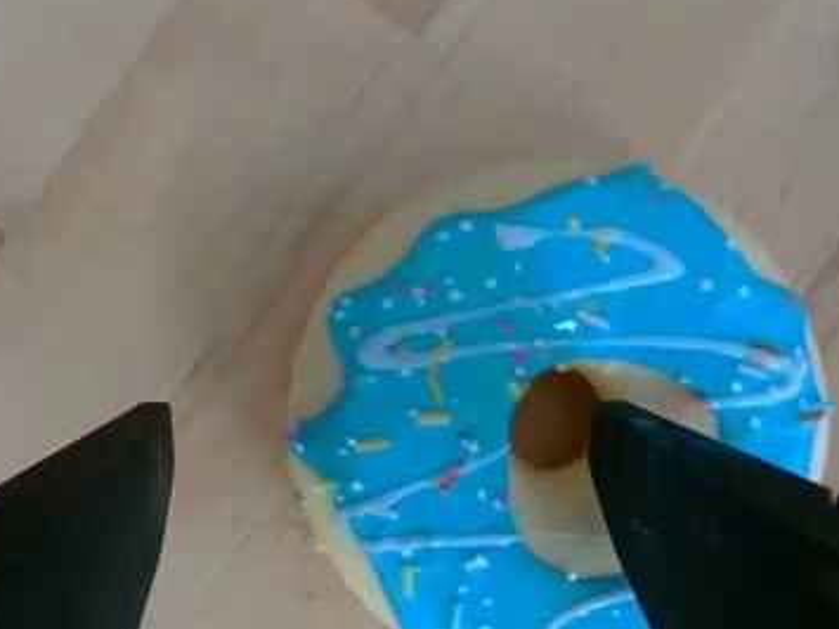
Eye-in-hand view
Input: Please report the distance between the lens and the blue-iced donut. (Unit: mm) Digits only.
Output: 107
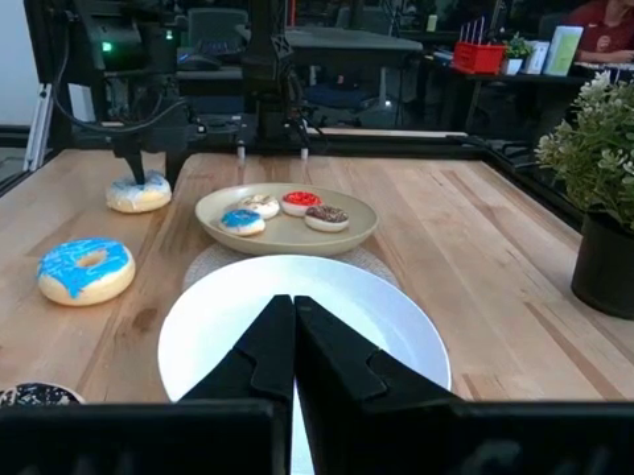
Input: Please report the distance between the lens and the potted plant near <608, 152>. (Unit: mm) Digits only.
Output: 312
